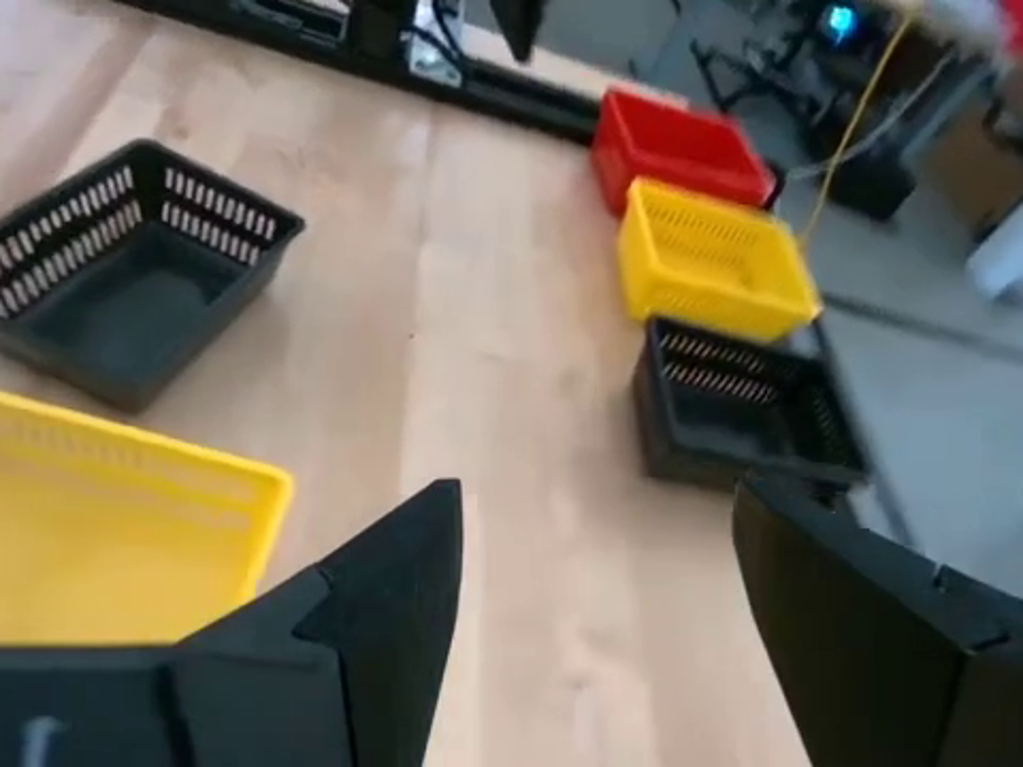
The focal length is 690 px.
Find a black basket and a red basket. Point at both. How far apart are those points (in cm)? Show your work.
Black basket: pixel (114, 273), depth ~ 40.0 cm
Red basket: pixel (672, 137), depth ~ 68.4 cm
Gap in the image plane ~ 42.5 cm
Depth gap = 68.4 - 40.0 = 28.4 cm
Distance = sqrt(gap in the image plane**2 + depth gap**2) = sqrt(42.5**2 + 28.4**2) = 51.1 cm
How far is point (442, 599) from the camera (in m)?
0.089
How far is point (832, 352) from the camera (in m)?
2.189
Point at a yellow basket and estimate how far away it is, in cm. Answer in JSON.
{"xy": [52, 529], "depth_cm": 30.5}
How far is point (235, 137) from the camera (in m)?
0.512
